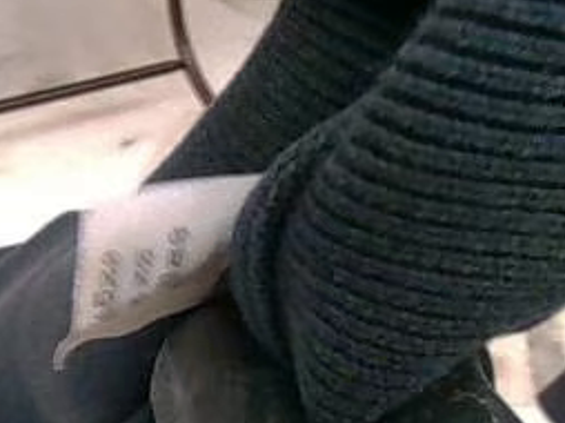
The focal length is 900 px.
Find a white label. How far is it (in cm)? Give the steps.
Pixel: (141, 283)
Endpoints: (123, 197), (176, 313)
Span in the image = √((176 - 123)² + (313 - 197)²) = 128 px
True span ≈ 1.2 cm
Depth = focal length · true span / span in the image = 900 · 1.2 / 128 = 8.4 cm
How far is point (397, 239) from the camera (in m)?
0.061
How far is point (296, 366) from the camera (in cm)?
6.8
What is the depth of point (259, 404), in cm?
6.6
